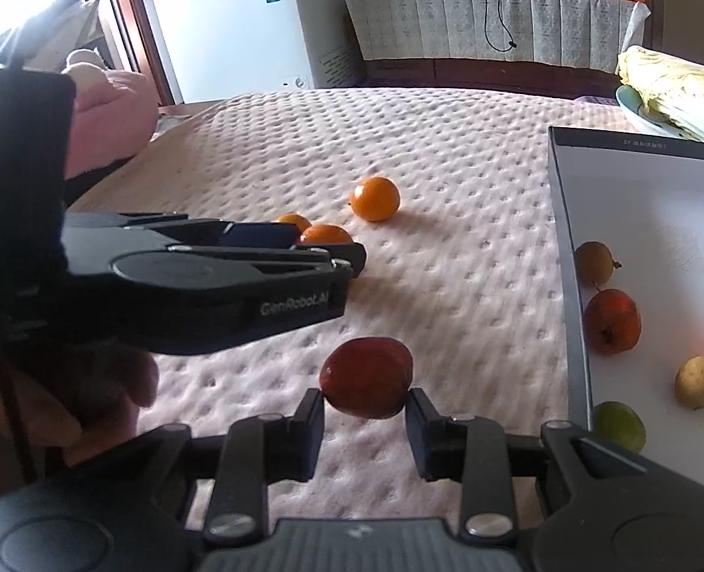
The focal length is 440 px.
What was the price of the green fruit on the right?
The photo cannot tell that.
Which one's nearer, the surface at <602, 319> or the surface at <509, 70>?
The surface at <602, 319>.
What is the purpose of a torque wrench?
A torque wrench is used to tighten a fastener to a specified torque.
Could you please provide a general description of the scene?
Black grippers are being used above a surface covered with a pale, dimpled cloth, and one of them is holding a dark red fruit. Several small orange fruits lie on the cloth, while a shallow, light-coloured container on the right holds other small fruits. A hand is visible on the left, and a white appliance-like object stands in the background.
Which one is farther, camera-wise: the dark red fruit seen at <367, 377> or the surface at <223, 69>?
The surface at <223, 69>.
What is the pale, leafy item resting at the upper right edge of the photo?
Apparently a head of cabbage
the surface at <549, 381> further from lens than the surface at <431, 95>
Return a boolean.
False
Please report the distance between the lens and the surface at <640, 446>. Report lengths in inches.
5.5 in.
